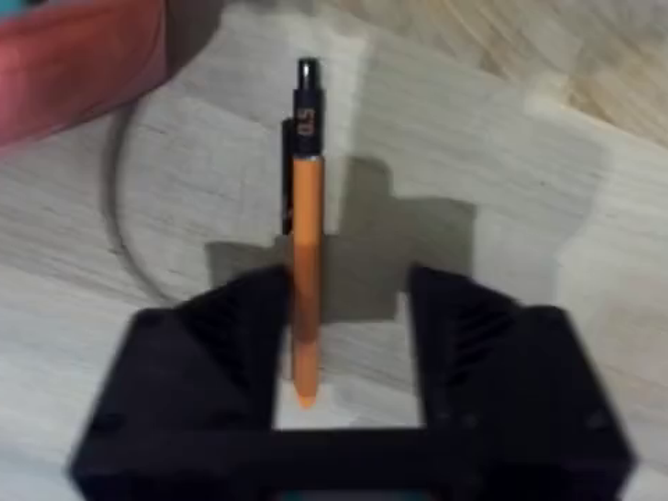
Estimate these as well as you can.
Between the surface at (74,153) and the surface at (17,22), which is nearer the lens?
the surface at (17,22)
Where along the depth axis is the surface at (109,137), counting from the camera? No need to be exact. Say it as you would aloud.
seven inches
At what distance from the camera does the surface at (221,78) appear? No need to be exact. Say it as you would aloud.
seven inches
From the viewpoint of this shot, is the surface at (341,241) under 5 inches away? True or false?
false
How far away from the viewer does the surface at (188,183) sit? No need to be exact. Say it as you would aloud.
eight inches
